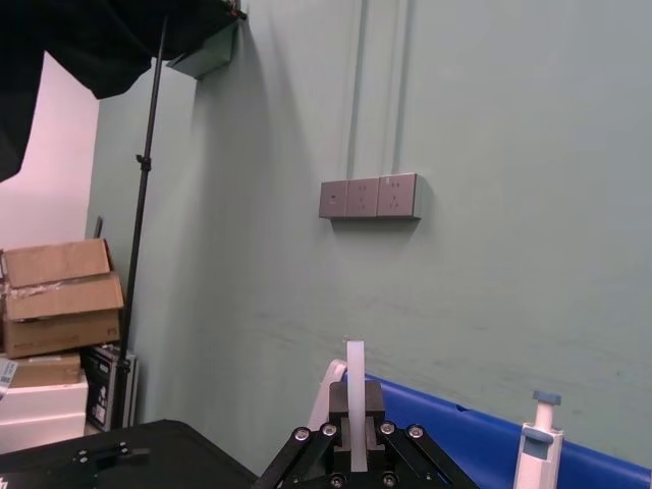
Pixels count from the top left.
How far is the spot at [39, 352] from where the picture was taken? In meters, please. Digits only. Answer: 1.57
the camera and the spot at [254, 178] less than 1.6m apart? (yes/no) Answer: yes
The spot at [308, 43]: more than 0.66m from the lens or not? (yes/no) Answer: yes
